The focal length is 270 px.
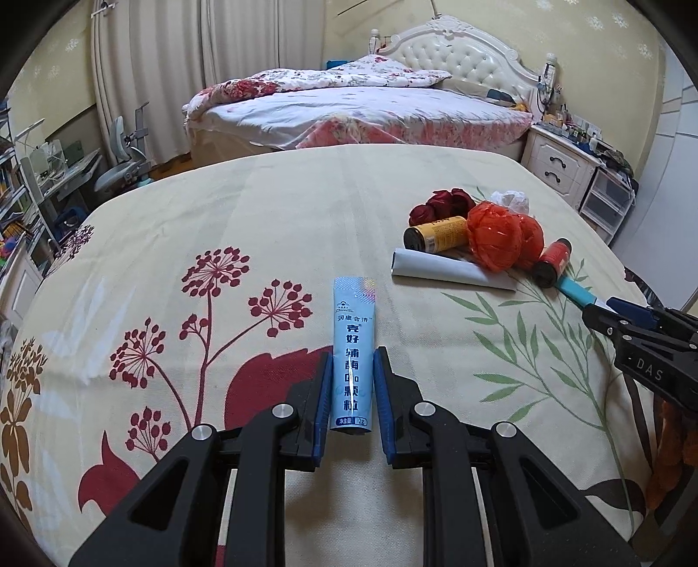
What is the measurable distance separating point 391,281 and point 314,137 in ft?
1.331

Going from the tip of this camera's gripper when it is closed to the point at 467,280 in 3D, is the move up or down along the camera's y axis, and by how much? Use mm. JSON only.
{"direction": "up", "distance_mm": 43}

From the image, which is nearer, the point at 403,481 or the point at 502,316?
the point at 403,481

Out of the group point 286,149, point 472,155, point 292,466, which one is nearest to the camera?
point 292,466

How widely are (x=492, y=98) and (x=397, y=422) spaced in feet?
6.615

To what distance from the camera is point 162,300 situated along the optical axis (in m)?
0.162

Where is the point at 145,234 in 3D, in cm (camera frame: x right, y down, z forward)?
(-22.3, -6.3, 21.9)

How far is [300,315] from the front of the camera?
0.157m

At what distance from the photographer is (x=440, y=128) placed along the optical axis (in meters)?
0.721

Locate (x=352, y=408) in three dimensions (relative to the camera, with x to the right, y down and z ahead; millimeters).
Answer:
(0, 46, 99)

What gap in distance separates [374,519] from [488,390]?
8.8 cm

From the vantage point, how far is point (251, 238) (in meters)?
0.206

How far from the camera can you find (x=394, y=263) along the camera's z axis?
17.0cm

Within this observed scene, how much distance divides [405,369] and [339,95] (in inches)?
41.03

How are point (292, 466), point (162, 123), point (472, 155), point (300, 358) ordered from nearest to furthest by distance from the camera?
point (292, 466)
point (300, 358)
point (472, 155)
point (162, 123)

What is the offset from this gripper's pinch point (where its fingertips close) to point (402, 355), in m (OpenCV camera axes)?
(0.027, -0.001, 0.010)

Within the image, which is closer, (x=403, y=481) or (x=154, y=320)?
(x=403, y=481)

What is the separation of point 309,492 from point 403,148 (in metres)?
0.408

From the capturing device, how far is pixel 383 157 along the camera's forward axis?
1.052 feet

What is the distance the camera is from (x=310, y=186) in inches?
10.46

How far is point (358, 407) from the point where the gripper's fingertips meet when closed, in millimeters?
32

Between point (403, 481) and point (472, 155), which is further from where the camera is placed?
point (472, 155)

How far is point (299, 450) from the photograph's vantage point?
2.47 inches

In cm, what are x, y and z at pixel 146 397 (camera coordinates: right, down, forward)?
(-12.1, 6.1, 11.4)

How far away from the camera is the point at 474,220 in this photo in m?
0.172

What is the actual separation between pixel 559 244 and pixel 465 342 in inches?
5.48

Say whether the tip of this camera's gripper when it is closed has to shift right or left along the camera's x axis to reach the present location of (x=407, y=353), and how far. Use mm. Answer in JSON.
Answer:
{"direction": "right", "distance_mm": 30}
